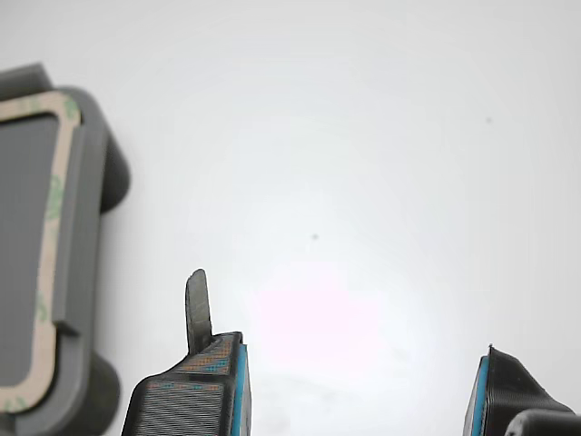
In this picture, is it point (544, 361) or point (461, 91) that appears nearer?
point (544, 361)

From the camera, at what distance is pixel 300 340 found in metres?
0.292

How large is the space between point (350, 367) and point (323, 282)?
0.145 ft

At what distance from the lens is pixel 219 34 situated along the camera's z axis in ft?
1.235

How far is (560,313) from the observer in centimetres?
28.9

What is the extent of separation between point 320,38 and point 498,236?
0.163 m

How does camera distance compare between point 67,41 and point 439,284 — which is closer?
point 439,284

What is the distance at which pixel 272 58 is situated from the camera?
36.5cm

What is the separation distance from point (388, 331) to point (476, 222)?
74 mm

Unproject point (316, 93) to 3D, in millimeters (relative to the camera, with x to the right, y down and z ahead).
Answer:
(9, -80, 352)

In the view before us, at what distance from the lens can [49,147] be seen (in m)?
0.283

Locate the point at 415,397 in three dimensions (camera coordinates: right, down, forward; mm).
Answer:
(53, 76, 277)

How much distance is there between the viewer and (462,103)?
0.346 metres

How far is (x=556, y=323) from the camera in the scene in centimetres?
28.7

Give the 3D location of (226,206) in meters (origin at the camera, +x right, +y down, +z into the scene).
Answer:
(-0.038, -0.013, 0.323)

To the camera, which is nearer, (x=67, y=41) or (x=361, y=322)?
(x=361, y=322)

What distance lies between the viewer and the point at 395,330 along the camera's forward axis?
29.2 cm

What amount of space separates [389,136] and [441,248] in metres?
0.070

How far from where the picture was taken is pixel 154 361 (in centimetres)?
29.0

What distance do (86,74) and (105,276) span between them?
14.3 cm

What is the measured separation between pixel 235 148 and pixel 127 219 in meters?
0.070
